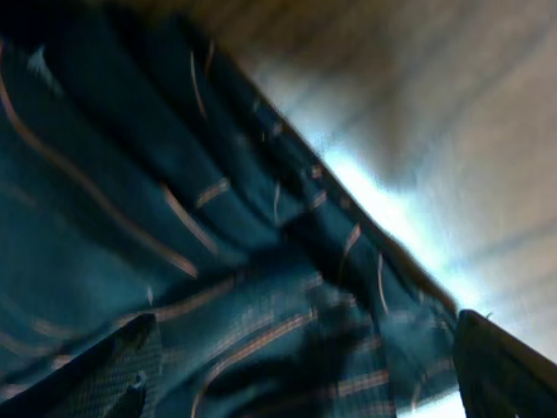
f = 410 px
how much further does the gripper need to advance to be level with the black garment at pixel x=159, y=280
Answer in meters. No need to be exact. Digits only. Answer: 0.03
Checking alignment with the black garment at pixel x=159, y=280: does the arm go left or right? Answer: left
